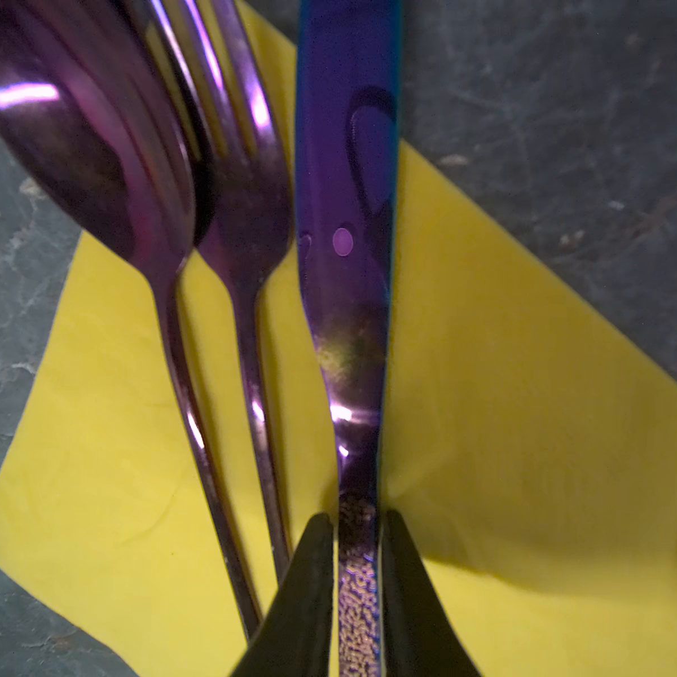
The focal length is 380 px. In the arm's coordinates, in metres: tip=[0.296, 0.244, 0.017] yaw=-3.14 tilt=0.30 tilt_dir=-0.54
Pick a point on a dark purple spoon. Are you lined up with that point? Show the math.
Dark purple spoon: at (72, 134)
Spot straight below the gripper: (353, 540)
Gap right in the picture: about -0.047 m
Gap up in the picture: about 0.086 m
Picture right, in the arm's axes = (cos(yaw), sin(yaw)) = (cos(-3.14), sin(-3.14)) = (-1.000, -0.002)
Picture up, in the arm's axes = (-sin(yaw), cos(yaw)) = (0.002, -1.000)
Move = gap right * picture right + gap up * picture up = -0.047 * (-1.000, -0.002) + 0.086 * (0.002, -1.000) = (0.047, -0.086) m
New position = tip + move = (0.296, 0.244) + (0.047, -0.086) = (0.343, 0.158) m
Length of the move = sqrt(0.047^2 + (-0.086)^2) = 0.098 m
Lined up (within 0.02 m)? 0.098 >= 0.02, so no
